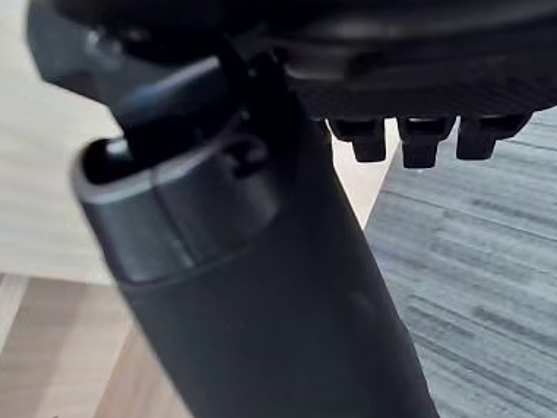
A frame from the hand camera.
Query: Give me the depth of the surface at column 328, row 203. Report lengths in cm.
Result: ~5.9 centimeters
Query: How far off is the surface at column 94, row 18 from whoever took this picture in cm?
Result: ~5.4 centimeters
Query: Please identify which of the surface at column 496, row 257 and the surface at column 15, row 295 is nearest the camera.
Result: the surface at column 15, row 295
